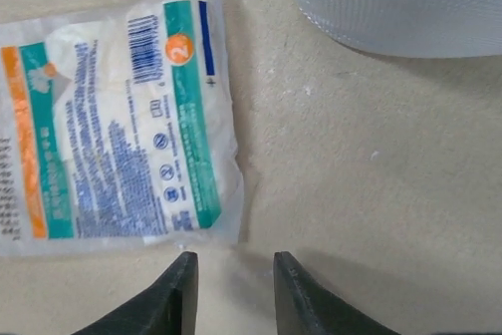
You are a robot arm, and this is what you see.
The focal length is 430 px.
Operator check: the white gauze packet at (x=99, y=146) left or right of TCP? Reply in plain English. To bring the tool in line with the white gauze packet at (x=99, y=146), nudge it left.
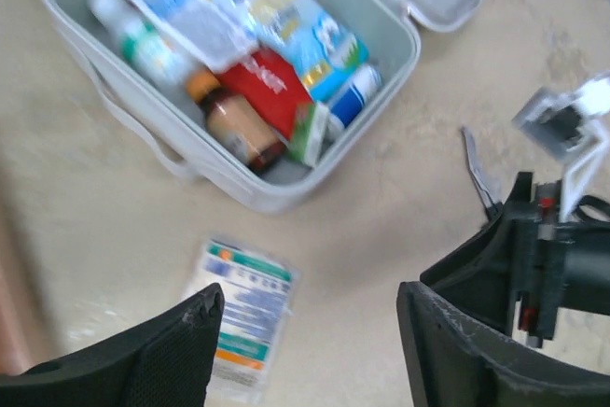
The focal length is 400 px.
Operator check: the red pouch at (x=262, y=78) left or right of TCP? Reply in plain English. To bring the tool in line with the red pouch at (x=262, y=78), nudge it left.
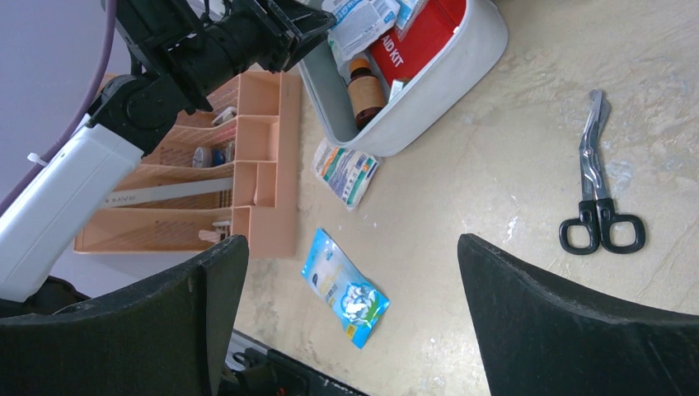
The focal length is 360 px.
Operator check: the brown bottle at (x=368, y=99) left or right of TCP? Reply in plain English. To bring the tool in line with the brown bottle at (x=368, y=99), nudge it right.
